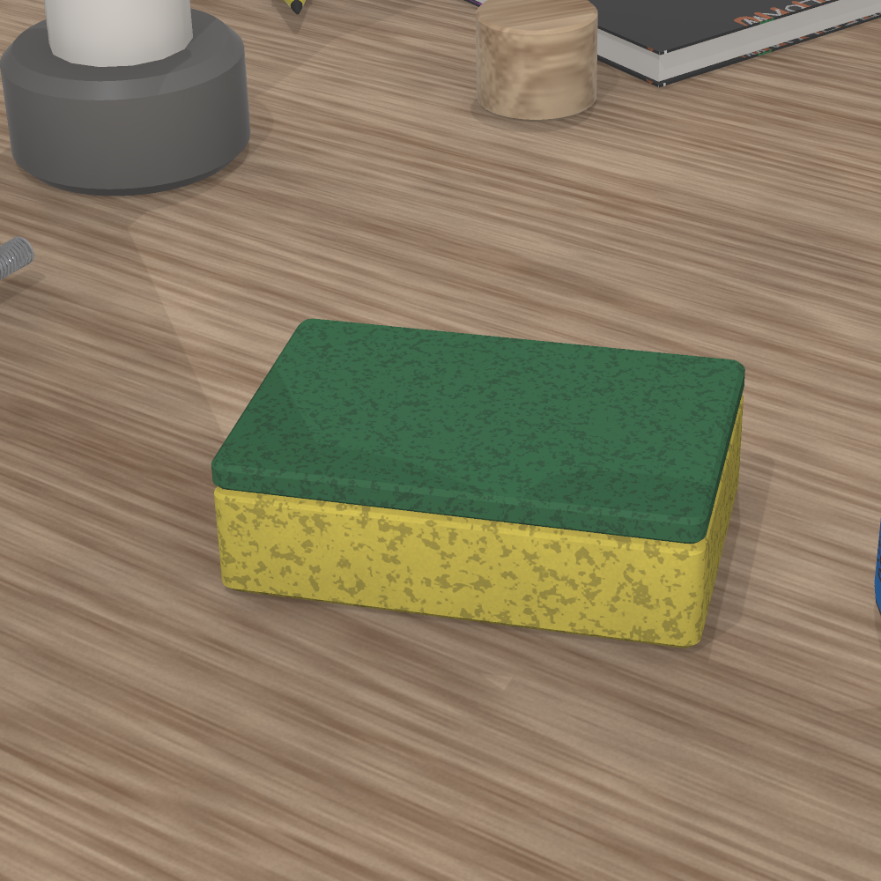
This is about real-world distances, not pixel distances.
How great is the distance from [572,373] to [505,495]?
1.97 inches

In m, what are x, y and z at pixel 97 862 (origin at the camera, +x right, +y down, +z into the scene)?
(-0.060, 0.074, 0.376)

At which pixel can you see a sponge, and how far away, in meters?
(484,480), 0.421 meters

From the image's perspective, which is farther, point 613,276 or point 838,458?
point 613,276

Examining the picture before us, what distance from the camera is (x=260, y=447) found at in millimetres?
434

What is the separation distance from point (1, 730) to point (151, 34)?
260 mm

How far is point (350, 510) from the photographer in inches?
16.78

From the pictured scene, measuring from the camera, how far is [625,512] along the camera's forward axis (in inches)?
16.16

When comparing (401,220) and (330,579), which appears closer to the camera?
(330,579)

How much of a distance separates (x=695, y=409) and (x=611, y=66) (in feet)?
0.897

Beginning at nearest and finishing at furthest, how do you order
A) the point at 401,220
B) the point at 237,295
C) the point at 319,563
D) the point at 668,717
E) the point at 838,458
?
the point at 668,717, the point at 319,563, the point at 838,458, the point at 237,295, the point at 401,220

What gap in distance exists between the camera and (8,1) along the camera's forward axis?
757mm

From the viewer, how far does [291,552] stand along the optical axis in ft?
1.425

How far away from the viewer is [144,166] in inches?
23.88

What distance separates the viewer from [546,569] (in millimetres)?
421

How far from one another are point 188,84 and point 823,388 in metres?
0.205

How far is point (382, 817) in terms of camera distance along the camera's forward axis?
385mm

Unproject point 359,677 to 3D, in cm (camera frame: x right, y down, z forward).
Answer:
(-1.6, 4.6, 42.0)
